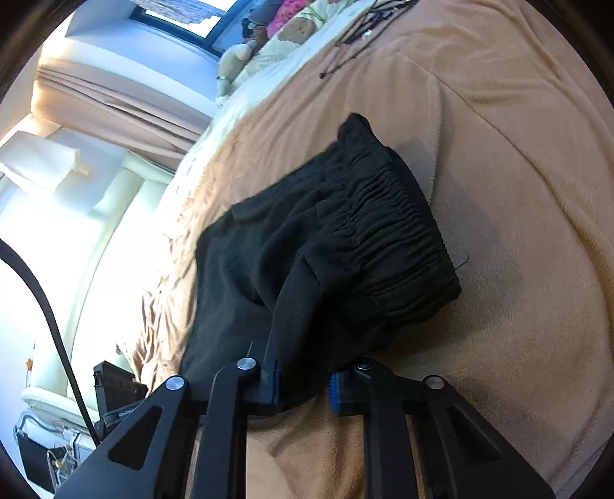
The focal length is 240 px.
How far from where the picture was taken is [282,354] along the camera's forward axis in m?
0.096

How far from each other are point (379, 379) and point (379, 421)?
2.1 cm

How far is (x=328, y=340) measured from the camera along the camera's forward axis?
98mm

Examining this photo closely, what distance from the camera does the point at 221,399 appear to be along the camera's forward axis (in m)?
0.063

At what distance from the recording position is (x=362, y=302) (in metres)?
0.097

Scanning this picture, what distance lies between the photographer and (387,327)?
0.096 m

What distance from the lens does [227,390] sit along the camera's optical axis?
0.068 meters

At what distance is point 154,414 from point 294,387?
57mm

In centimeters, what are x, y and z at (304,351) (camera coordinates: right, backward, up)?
(0.1, -9.5, -3.9)

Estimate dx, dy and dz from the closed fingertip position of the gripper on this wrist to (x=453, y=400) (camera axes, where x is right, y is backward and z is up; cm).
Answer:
(5.1, 7.0, -1.2)

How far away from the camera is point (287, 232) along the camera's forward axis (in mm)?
165

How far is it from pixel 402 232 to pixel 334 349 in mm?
57

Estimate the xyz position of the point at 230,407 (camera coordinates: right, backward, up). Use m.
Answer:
(-0.022, -0.060, -0.045)

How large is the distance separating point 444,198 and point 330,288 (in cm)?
9.3

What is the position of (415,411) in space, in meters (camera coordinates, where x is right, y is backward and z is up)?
(0.040, -0.065, -0.054)

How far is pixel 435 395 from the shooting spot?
6.4cm

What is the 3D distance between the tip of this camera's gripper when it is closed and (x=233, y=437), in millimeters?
84

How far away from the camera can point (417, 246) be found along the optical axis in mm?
90

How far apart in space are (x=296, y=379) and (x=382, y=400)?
39 millimetres

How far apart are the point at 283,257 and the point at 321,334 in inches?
2.90
